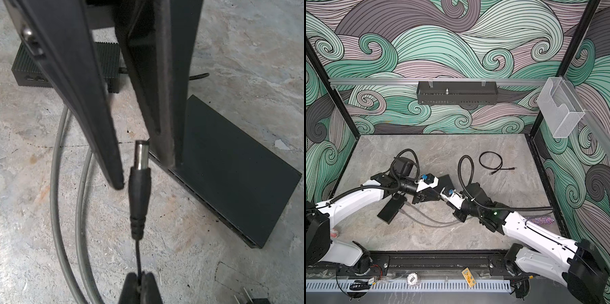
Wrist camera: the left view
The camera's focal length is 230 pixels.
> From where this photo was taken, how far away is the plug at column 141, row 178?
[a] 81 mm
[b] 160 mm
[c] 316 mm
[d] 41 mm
a
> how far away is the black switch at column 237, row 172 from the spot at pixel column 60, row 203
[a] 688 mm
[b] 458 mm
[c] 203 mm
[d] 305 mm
c
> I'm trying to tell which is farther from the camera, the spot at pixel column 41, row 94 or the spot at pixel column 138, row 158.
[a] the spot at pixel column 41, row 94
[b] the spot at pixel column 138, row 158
a
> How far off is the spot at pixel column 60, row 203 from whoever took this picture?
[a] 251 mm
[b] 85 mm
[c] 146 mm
a
